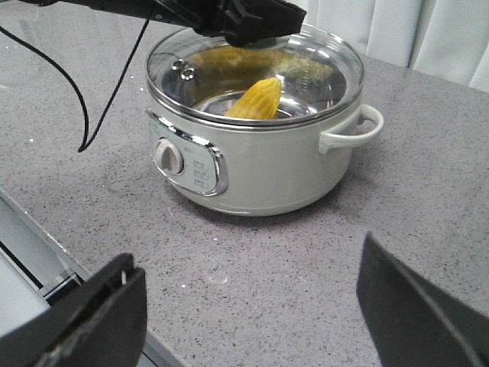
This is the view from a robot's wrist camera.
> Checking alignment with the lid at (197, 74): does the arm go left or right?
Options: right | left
left
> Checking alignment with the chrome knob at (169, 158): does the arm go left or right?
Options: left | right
left
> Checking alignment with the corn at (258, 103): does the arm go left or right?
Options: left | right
right
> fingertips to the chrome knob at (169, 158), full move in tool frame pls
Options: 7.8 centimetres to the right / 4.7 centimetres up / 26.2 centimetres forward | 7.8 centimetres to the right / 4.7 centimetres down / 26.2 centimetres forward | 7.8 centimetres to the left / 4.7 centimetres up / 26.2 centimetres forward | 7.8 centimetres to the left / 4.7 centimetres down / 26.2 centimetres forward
7.8 centimetres to the left / 4.7 centimetres down / 26.2 centimetres forward
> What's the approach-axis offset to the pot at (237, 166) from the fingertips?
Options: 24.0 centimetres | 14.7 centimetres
24.0 centimetres
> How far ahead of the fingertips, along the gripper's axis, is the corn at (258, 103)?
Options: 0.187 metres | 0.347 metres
0.347 metres
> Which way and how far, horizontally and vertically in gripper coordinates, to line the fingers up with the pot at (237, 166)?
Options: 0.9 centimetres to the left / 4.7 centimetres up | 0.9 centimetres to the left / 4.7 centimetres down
0.9 centimetres to the left / 4.7 centimetres down
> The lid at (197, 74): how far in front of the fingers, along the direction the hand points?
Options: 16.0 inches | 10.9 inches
16.0 inches
